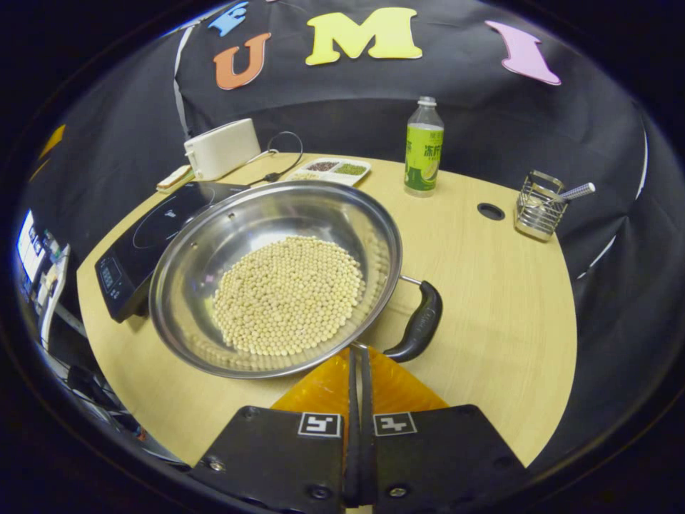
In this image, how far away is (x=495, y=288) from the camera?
0.780ft

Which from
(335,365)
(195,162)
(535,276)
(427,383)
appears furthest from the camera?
(195,162)

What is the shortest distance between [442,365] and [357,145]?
0.68m

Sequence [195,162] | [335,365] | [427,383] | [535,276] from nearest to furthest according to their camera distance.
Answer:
[335,365], [427,383], [535,276], [195,162]

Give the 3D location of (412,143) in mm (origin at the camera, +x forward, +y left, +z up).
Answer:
(331, -115, 221)

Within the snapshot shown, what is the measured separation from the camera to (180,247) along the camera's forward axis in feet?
0.78

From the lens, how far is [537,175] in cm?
27.2

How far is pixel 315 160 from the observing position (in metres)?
0.53

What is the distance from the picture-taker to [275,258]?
28.2 centimetres

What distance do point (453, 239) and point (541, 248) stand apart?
169 millimetres

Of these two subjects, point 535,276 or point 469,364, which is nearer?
point 469,364

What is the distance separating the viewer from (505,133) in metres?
0.40

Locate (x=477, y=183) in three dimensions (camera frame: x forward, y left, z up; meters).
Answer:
(0.434, -0.305, 0.194)

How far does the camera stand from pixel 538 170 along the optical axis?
41.6 centimetres

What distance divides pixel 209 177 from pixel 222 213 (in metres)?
0.38

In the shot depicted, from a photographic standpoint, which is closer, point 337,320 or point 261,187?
point 337,320

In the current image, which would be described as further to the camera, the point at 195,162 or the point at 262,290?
the point at 195,162

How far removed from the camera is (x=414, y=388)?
3.52 inches

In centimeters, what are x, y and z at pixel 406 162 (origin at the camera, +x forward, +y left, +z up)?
(37.3, -11.4, 19.7)

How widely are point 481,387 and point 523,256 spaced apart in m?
0.23

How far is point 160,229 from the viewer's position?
0.31m

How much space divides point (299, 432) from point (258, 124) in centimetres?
92.0

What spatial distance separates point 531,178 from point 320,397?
1.333ft
